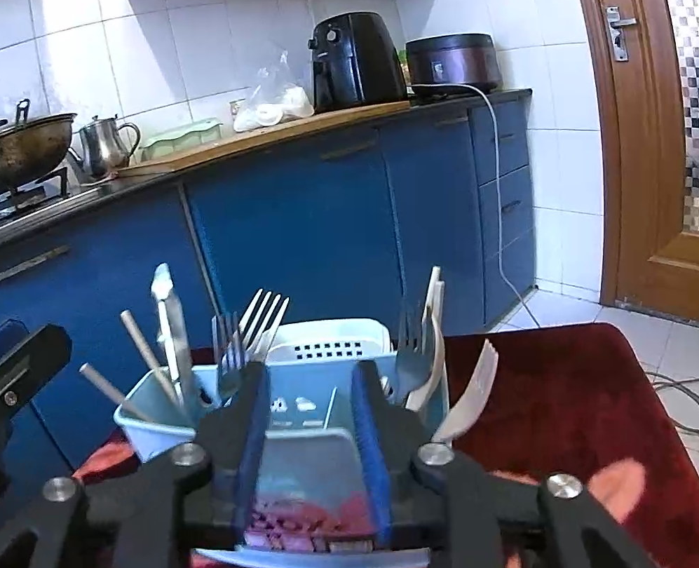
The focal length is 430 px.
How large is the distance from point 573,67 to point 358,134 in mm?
883

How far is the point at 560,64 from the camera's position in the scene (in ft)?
3.897

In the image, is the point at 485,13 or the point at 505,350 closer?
the point at 505,350

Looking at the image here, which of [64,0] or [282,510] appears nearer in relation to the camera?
[282,510]

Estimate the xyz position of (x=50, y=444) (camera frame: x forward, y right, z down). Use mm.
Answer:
(567, -501, 283)

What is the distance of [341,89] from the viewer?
43.18 inches

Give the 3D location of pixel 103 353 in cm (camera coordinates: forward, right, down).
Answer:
(61.4, -39.8, 11.9)

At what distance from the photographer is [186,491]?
0.071m

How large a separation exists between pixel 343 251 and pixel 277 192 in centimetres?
20.7

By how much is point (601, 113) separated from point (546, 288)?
28.68 inches

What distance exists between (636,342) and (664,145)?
638 millimetres

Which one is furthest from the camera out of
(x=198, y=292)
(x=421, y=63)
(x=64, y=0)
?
(x=421, y=63)

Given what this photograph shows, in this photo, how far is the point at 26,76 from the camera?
2.509 ft

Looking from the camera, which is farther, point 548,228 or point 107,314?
point 548,228

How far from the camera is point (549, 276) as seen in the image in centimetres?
157.4

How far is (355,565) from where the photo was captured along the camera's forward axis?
0.239 meters

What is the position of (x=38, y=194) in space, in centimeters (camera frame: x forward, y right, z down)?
(68.0, -61.6, -17.5)

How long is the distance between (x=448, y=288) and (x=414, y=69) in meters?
0.743

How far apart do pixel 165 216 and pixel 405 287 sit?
624 millimetres

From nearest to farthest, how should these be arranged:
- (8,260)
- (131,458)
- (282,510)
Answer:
(282,510)
(131,458)
(8,260)

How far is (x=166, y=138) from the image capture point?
3.223ft

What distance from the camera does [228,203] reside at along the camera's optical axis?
714mm

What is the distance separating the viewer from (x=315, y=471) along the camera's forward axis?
0.202 metres
